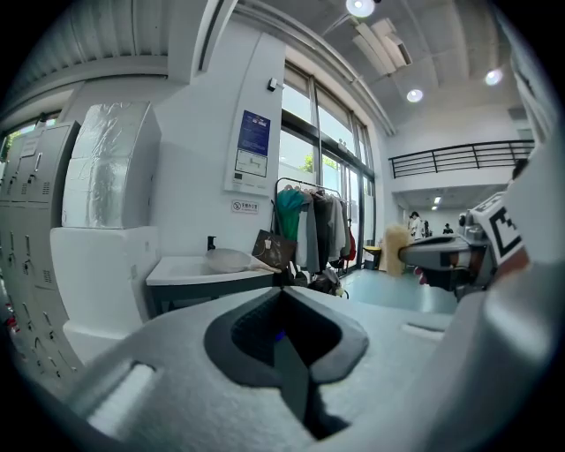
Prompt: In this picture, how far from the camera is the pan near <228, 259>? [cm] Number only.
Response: 94.9

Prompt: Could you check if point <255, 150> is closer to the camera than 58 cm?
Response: No.

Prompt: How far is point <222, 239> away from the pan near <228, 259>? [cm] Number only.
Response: 19.6

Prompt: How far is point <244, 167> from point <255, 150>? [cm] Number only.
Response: 21.3

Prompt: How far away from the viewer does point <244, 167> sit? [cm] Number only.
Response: 110.5

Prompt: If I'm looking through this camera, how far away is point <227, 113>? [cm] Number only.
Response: 100.1

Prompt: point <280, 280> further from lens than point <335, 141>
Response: No.

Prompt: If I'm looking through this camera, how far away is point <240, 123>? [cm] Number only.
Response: 105.7

